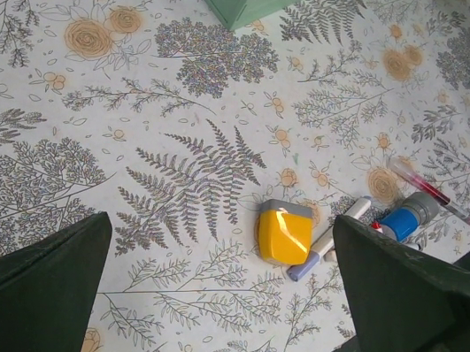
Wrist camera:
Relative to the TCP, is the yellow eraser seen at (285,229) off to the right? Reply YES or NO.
YES
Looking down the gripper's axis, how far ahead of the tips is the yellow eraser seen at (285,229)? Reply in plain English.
Only counting the approach direction, the yellow eraser seen at (285,229) is forward of the fingertip plane by 3.5 in.
